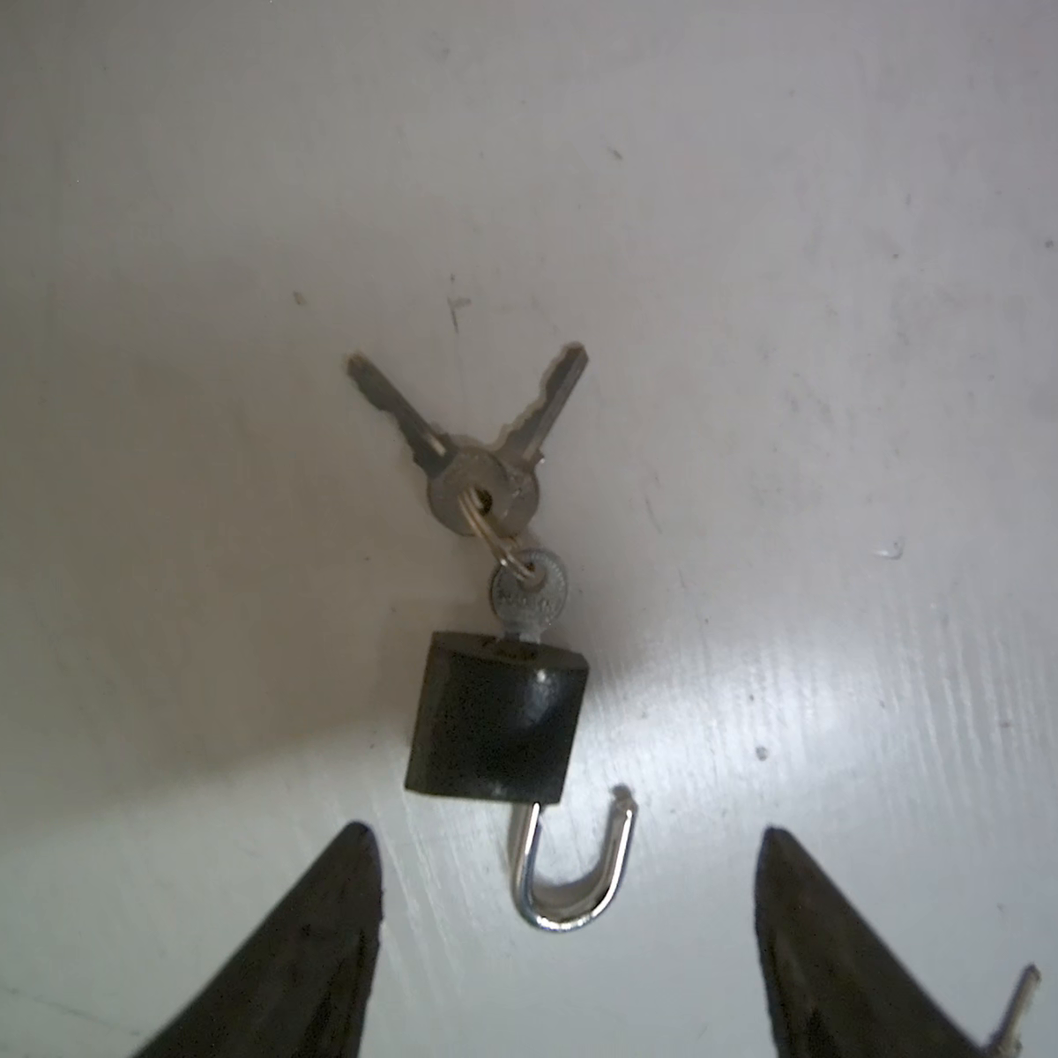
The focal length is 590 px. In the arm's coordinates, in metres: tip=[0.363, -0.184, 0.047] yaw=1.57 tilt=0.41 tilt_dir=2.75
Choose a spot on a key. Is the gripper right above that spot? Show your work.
Key: at (528, 596)
Spot straight below the gripper: (543, 788)
Error right in the image ~ -0.002 m
Error up in the image ~ 0.035 m
Image right, in the arm's axes = (cos(yaw), sin(yaw)) = (cos(1.57), sin(1.57)) = (0.001, 1.000)
Image up, in the arm's axes = (-sin(yaw), cos(yaw)) = (-1.000, 0.001)
Move = error right * image right + error up * image up = -0.002 * (0.001, 1.000) + 0.035 * (-1.000, 0.001) = (-0.035, -0.002) m
Target = tip + move = (0.363, -0.184) + (-0.035, -0.002) = (0.328, -0.186) m
Length of the move = sqrt((-0.035)**2 + (-0.002)**2) = 0.035 m
Lined up (within 0.02 m)? 0.035 >= 0.02, so no
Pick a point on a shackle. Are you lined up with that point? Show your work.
Shackle: at (572, 880)
Spot straight below the gripper: (543, 788)
Error right in the image ~ 0.008 m
Error up in the image ~ -0.028 m
Image right, in the arm's axes = (cos(yaw), sin(yaw)) = (cos(1.57), sin(1.57)) = (0.001, 1.000)
Image up, in the arm's axes = (-sin(yaw), cos(yaw)) = (-1.000, 0.001)
Move = error right * image right + error up * image up = 0.008 * (0.001, 1.000) + (-0.028) * (-1.000, 0.001) = (0.028, 0.008) m
Target = tip + move = (0.363, -0.184) + (0.028, 0.008) = (0.391, -0.176) m
Length of the move = sqrt(0.028**2 + 0.008**2) = 0.029 m
Lined up (within 0.02 m)? 0.029 >= 0.02, so no
